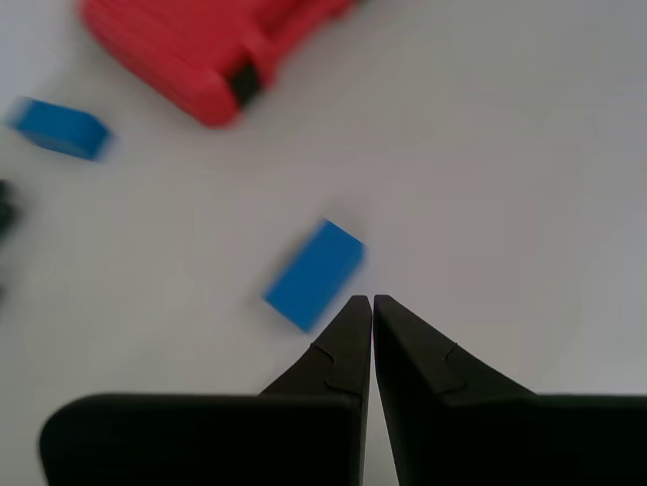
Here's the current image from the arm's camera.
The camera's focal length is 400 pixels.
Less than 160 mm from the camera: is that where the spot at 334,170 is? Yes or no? No
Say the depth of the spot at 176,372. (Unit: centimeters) Roughly 29 cm
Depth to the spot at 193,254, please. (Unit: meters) Roughly 0.32 m
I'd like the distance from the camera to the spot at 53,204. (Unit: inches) Roughly 14 in
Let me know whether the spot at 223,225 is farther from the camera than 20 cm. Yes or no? Yes
